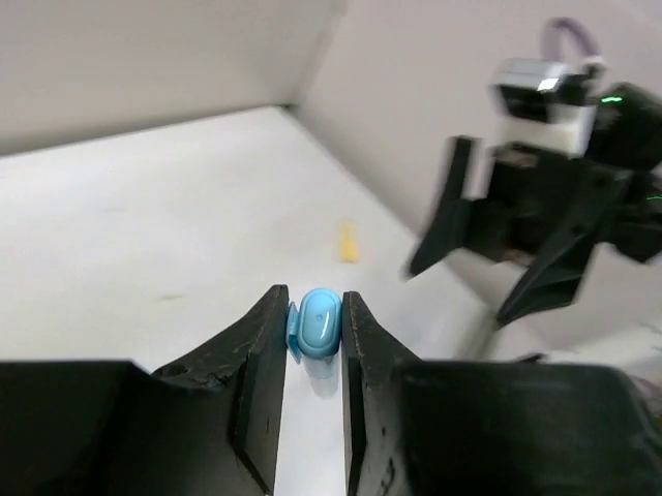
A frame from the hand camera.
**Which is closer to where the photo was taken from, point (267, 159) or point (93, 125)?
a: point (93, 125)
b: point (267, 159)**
a: point (93, 125)

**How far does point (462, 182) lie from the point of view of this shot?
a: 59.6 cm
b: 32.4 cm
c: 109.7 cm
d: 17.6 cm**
b: 32.4 cm

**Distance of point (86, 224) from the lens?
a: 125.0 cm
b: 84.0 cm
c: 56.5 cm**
c: 56.5 cm

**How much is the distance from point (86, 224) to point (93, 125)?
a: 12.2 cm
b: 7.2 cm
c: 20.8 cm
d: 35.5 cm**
c: 20.8 cm

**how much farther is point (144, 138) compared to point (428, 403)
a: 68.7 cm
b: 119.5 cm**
a: 68.7 cm

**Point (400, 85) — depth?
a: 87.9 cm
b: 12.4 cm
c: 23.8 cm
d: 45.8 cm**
a: 87.9 cm

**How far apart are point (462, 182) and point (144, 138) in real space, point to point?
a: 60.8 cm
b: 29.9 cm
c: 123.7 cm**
a: 60.8 cm

